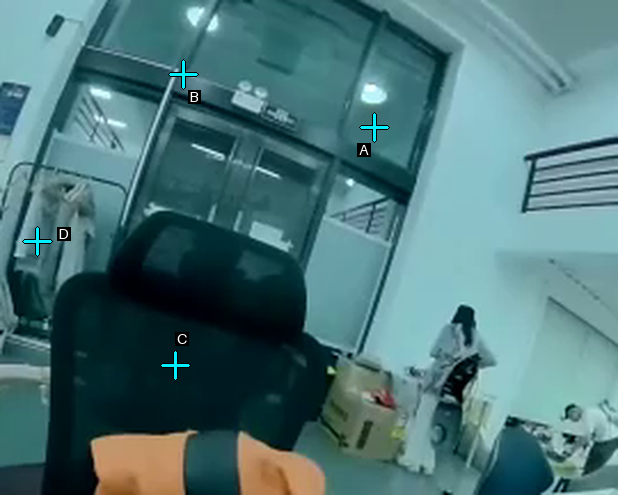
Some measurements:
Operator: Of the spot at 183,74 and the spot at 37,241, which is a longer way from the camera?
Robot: spot at 183,74
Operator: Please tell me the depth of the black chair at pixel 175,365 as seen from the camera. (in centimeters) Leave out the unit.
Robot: 56
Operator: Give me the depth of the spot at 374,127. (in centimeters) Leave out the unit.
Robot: 390
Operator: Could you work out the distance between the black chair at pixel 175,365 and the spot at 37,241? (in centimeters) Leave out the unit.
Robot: 255
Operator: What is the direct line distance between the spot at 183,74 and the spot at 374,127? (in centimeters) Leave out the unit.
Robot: 200
